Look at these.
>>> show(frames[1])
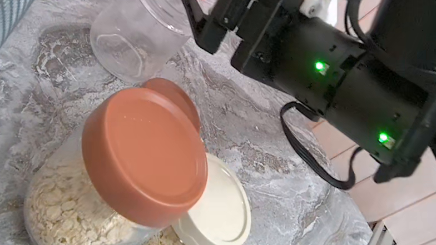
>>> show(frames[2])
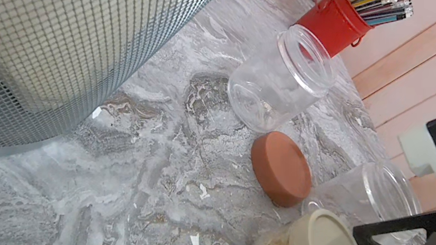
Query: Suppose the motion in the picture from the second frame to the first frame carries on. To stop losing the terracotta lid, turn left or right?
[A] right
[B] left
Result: B
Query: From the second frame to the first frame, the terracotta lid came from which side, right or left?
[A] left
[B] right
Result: B
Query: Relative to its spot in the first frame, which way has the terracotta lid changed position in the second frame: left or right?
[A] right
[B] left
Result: A
